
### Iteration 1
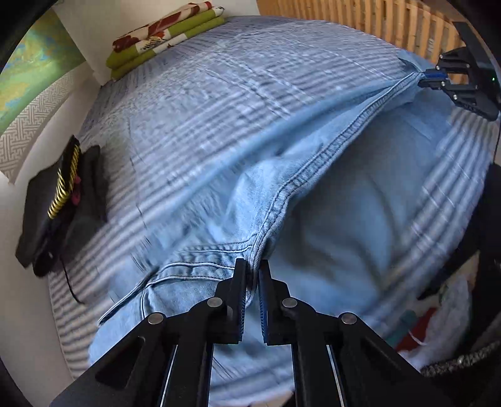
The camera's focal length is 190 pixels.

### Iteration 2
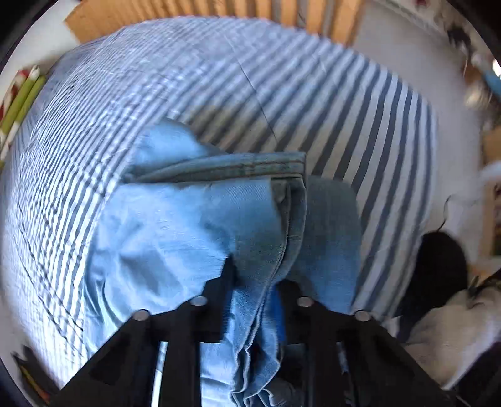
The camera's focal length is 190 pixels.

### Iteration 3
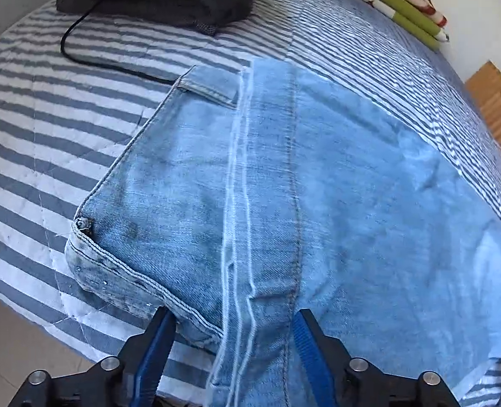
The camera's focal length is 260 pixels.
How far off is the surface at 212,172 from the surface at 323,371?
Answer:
117 mm
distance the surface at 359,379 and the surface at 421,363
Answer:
Looks like 126 mm.
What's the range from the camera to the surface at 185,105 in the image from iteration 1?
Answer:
About 364 mm.
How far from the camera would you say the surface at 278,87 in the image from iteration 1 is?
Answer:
It's 315 mm away.
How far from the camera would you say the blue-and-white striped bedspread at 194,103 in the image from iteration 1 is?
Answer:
Roughly 359 mm from the viewpoint.
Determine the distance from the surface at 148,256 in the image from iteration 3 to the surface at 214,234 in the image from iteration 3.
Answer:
Best guess: 35 mm.
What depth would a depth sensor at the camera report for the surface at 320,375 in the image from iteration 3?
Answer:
Roughly 75 mm.
